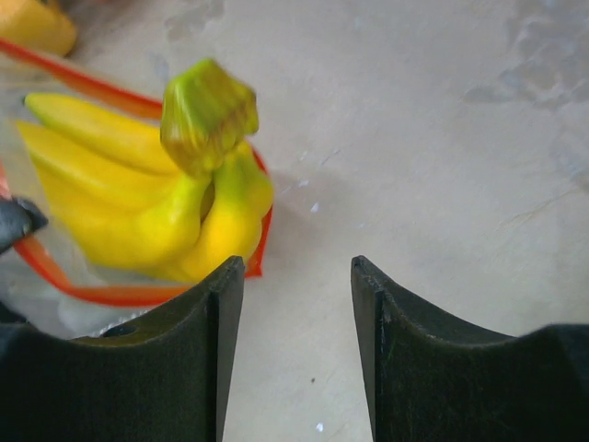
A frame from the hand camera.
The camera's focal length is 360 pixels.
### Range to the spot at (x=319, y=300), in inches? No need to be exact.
11 in

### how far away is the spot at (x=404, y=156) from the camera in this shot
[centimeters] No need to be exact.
28 cm

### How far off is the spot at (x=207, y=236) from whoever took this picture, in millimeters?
194 mm

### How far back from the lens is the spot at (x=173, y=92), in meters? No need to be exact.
0.15 m

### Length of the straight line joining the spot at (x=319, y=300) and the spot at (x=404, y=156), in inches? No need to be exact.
5 in

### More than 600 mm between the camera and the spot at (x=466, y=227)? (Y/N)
N

